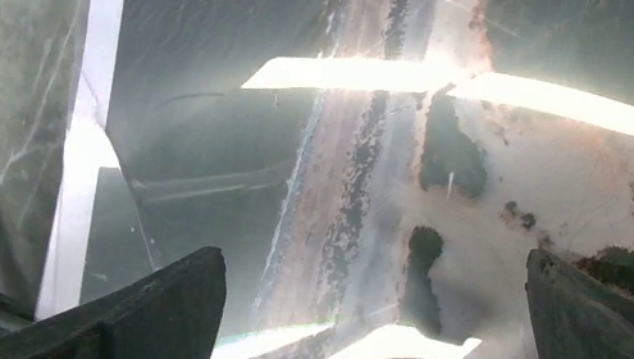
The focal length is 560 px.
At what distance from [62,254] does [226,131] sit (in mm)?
139

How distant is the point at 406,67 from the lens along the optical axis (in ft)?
0.550

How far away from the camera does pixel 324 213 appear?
0.624ft

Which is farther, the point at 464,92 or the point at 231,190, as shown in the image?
the point at 231,190

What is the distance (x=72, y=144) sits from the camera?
0.293m

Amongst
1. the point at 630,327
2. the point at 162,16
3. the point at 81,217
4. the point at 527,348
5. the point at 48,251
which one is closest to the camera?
the point at 630,327

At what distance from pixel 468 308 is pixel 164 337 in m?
0.085

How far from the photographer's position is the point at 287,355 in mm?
205

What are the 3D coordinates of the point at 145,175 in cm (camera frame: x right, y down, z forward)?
(-7.3, -0.2, 25.3)

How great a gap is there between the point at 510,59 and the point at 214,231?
13.3 cm

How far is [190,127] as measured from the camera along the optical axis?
0.766ft

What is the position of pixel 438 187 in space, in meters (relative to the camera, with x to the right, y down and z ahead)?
(0.036, 0.003, 0.162)

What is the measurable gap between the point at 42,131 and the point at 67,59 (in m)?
0.044

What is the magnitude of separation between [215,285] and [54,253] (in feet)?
0.646

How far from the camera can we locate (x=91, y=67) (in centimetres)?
28.0

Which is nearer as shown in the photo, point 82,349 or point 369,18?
point 82,349

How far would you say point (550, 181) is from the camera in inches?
5.55

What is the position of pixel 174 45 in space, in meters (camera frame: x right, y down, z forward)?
(-0.057, -0.055, 0.239)

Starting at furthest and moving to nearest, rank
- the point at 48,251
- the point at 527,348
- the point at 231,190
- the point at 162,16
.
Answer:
the point at 48,251, the point at 162,16, the point at 231,190, the point at 527,348

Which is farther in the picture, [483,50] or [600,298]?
[483,50]

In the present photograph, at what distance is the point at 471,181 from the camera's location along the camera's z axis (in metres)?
0.155

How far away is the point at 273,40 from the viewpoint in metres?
0.202

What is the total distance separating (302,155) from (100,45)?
13.5 centimetres
